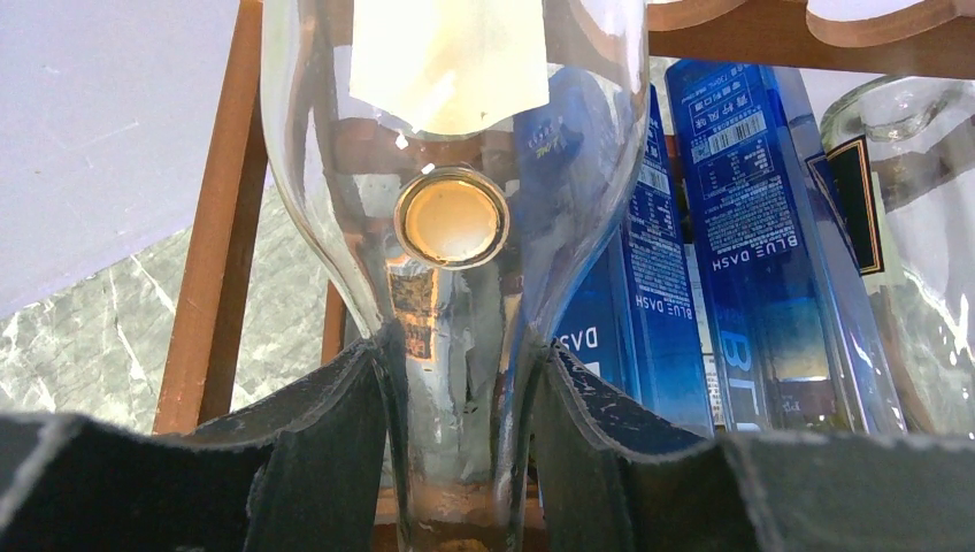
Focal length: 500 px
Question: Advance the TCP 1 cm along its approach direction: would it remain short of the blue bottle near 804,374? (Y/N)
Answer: Y

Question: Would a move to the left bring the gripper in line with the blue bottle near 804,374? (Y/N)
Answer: N

